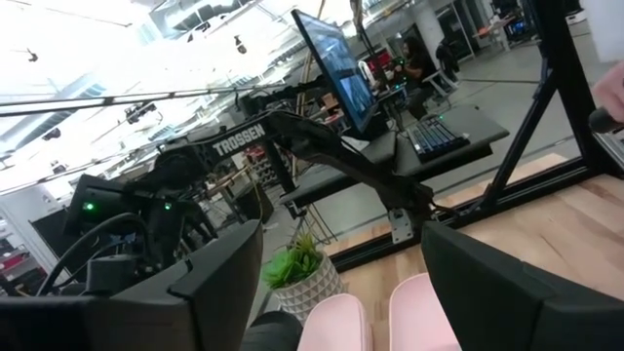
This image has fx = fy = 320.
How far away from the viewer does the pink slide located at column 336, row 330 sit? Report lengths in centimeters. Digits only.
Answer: 33.5
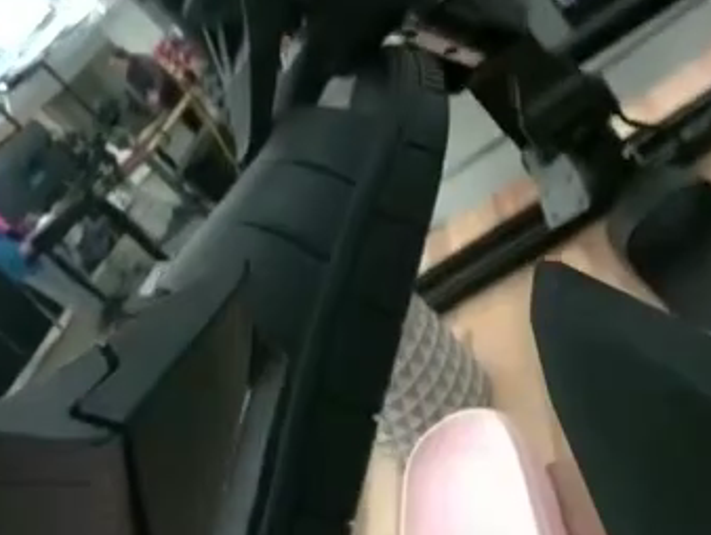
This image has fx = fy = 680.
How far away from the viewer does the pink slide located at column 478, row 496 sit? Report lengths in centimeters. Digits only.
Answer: 33.1
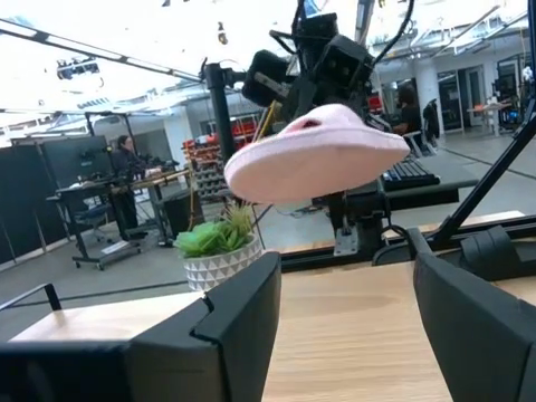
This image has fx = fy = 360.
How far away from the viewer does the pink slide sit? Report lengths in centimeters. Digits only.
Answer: 28.2
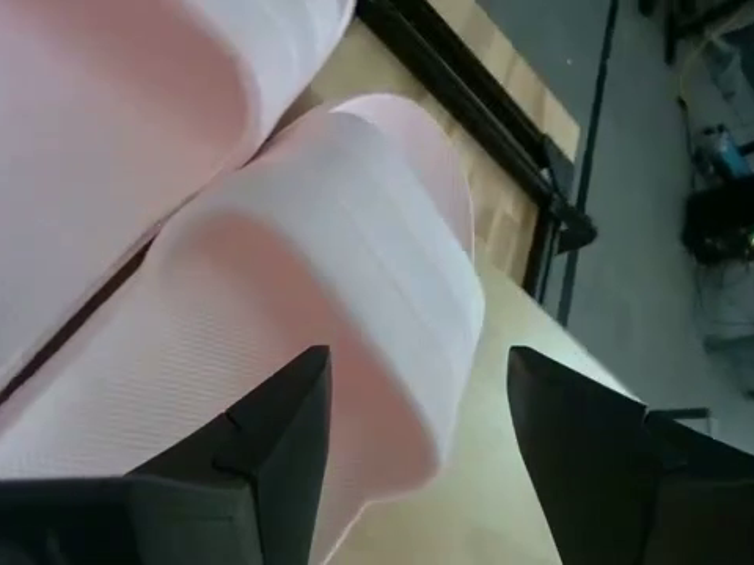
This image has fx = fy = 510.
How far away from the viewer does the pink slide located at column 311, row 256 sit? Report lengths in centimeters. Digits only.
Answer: 12.4
